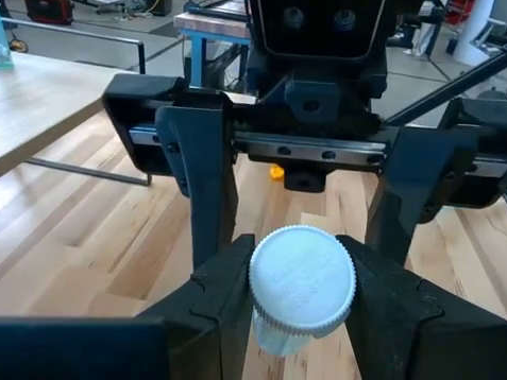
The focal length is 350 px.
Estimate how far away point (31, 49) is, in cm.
305.2
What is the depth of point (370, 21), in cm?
12.4
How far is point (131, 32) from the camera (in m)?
3.894
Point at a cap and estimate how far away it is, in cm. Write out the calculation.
Pixel: (301, 272)
Endpoints: (302, 225), (302, 334)
Size in pixels = 334 - 225 = 109 px
Physical size ≈ 2.7 cm
Depth = focal length × physical size / size in pixels = 350 × 2.7 / 109 = 8.7 cm
